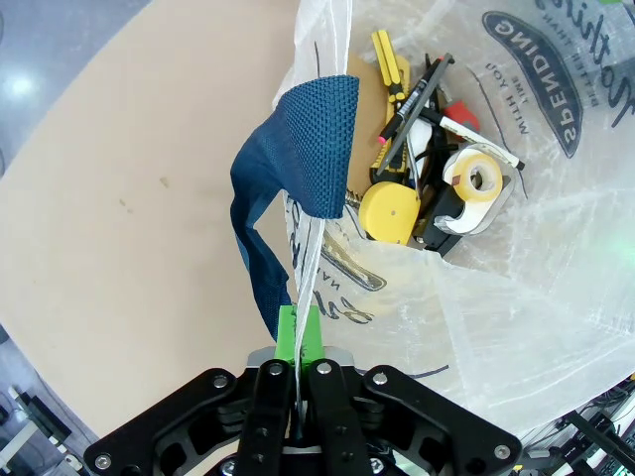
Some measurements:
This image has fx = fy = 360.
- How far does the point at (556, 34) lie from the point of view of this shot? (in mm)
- 184 millimeters
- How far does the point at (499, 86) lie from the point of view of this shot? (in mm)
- 281 millimeters
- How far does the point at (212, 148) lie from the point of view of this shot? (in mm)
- 363 millimeters
